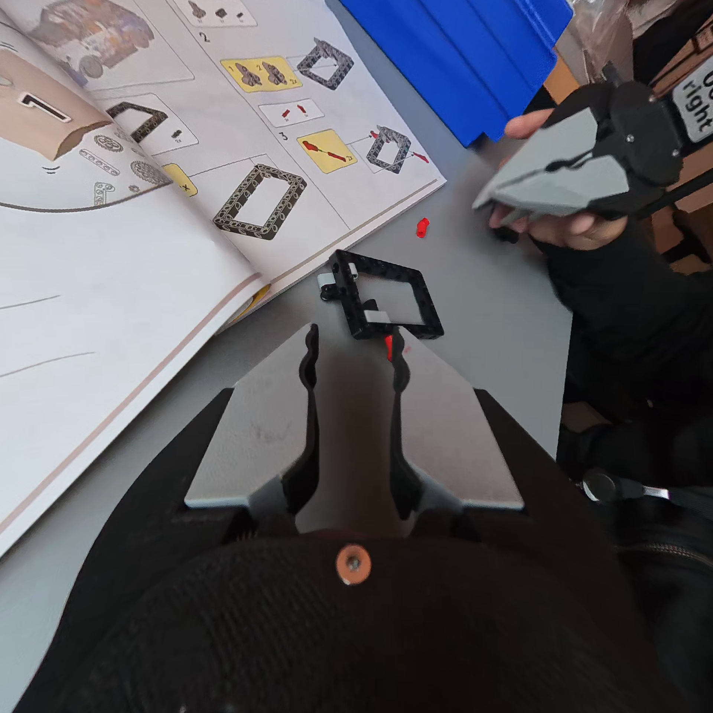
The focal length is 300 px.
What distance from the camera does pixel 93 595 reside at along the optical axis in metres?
0.049

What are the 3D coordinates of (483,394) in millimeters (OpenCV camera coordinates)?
(39, 12, 92)

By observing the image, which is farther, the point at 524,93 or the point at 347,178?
the point at 524,93

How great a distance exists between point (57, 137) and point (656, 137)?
33.0 centimetres

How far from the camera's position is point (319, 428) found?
0.168 m

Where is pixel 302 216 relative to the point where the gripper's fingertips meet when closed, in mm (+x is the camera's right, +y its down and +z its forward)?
(-35, -76, 42)

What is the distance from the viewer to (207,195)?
16.6 cm

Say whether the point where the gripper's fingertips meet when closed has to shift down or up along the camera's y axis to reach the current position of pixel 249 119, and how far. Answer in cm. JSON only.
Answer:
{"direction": "up", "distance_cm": 13.9}

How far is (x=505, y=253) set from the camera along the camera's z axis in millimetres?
327

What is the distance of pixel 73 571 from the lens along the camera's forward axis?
0.107 metres

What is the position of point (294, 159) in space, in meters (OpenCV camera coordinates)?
(-0.042, -0.135, 0.204)

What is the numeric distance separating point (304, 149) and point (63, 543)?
0.248 meters

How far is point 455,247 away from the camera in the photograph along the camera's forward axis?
0.925 ft

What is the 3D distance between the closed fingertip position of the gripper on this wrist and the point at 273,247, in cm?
7.5

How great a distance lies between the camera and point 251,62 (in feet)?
0.688

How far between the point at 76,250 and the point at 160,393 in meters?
0.062

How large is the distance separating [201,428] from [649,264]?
0.418 meters

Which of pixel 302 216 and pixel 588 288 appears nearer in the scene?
pixel 302 216

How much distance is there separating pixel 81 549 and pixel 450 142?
0.432m

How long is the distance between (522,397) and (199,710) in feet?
0.954

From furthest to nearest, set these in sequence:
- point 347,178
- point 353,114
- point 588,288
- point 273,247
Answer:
point 588,288
point 353,114
point 347,178
point 273,247

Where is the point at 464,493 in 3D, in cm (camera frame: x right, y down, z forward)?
(2.3, 3.0, 6.5)

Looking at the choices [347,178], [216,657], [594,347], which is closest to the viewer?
[216,657]

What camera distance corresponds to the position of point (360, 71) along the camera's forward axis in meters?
0.271

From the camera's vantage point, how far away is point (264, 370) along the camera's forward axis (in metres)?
0.101

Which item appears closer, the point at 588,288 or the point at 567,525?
the point at 567,525

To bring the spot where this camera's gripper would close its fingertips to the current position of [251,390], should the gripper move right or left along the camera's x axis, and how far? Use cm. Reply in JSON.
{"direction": "left", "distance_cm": 3.2}
